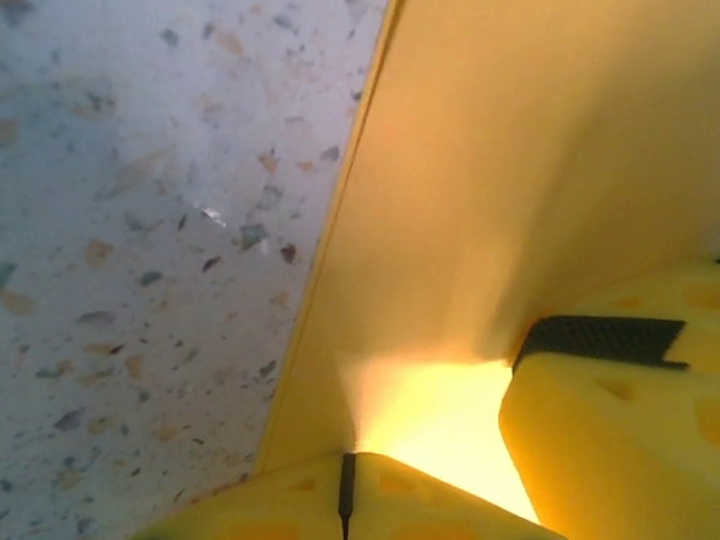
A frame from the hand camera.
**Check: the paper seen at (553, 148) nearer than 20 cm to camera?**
yes

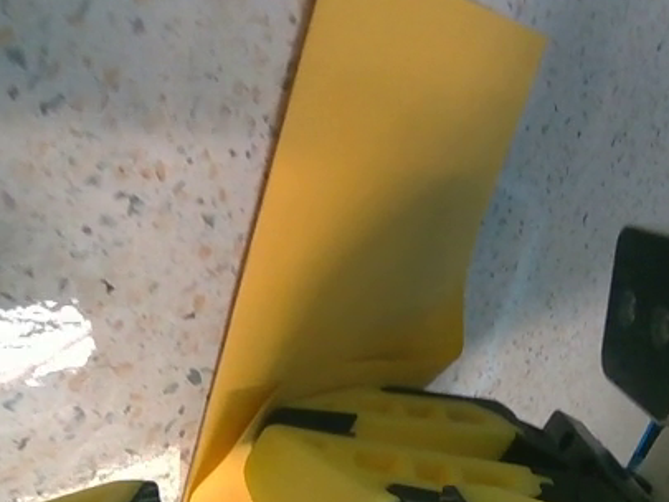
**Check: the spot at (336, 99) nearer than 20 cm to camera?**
yes

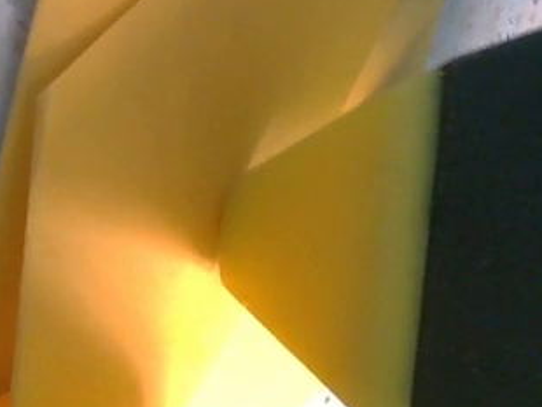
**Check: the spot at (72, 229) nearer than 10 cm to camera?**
yes

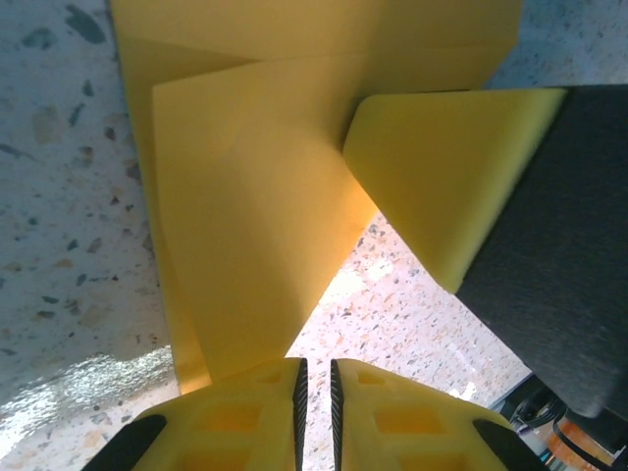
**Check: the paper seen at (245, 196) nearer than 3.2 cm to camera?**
no

